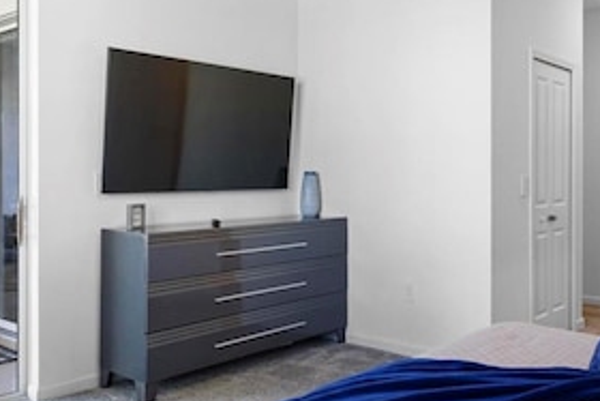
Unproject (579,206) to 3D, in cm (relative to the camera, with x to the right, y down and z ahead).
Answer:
(229, 5, 515)

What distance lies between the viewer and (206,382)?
3.98 meters

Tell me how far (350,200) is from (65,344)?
2081 millimetres

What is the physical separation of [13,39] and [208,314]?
73.1 inches

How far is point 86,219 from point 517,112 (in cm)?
276

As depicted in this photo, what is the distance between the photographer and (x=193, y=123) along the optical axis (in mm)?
4373

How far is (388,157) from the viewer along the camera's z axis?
4.58 meters

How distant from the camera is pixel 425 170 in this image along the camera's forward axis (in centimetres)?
438

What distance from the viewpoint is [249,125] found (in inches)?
185

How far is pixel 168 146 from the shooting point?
4265mm

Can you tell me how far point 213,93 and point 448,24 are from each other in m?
1.61

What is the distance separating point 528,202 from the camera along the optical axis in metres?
4.40

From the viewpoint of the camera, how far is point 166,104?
4.23 meters

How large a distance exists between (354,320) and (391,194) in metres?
0.99

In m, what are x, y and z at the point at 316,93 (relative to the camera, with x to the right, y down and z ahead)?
(0.14, -0.80, 4.99)

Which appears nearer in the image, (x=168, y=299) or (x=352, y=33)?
(x=168, y=299)

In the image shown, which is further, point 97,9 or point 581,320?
point 581,320

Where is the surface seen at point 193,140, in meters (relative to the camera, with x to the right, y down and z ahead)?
(-0.66, -0.39, 4.39)

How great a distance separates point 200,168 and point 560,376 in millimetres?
3046

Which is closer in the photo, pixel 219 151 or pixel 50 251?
pixel 50 251

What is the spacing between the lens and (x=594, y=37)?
613 centimetres
